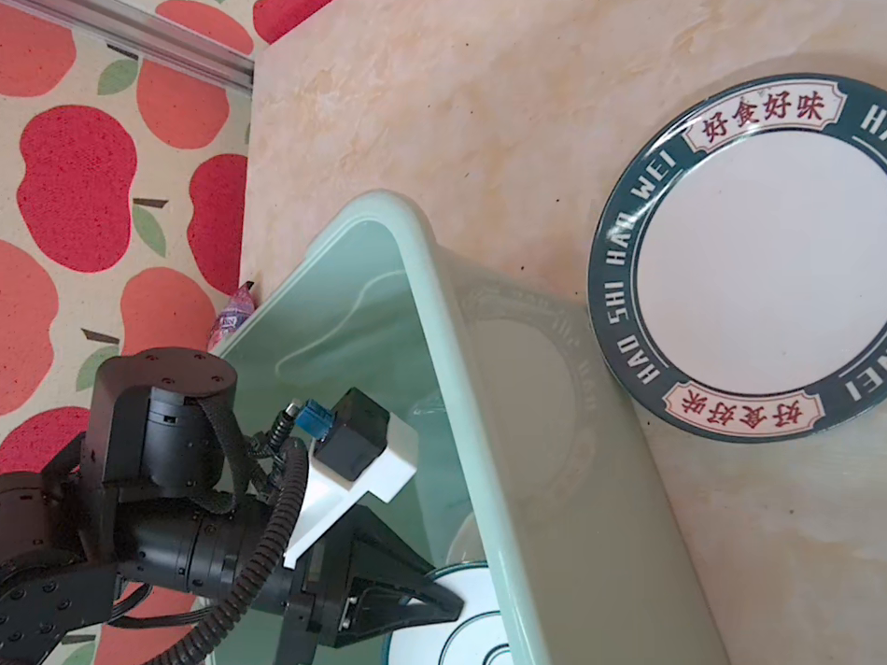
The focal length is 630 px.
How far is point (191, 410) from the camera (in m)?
0.310
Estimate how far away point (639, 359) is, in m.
0.382
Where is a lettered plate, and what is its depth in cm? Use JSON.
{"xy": [777, 262], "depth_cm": 33.7}
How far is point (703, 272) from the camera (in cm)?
36.6
